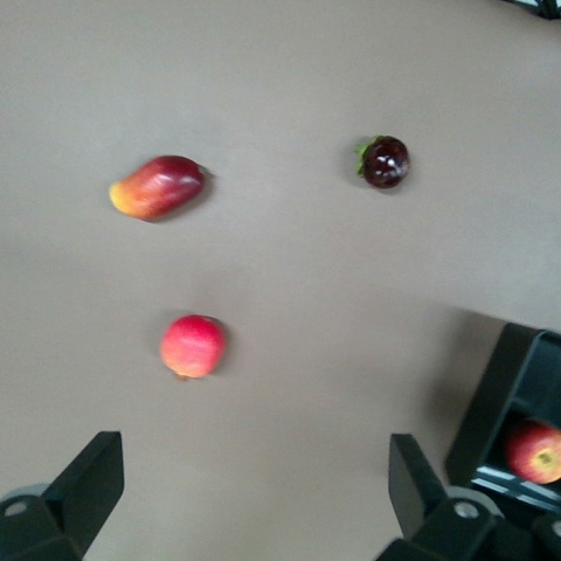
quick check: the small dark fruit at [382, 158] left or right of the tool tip Right for the small dark fruit at [382, 158].
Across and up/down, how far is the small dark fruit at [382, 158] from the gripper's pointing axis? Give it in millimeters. Move the gripper 125 millimeters right and 178 millimeters up.
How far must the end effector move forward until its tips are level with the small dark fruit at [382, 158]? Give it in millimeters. About 383 millimeters, forward only.
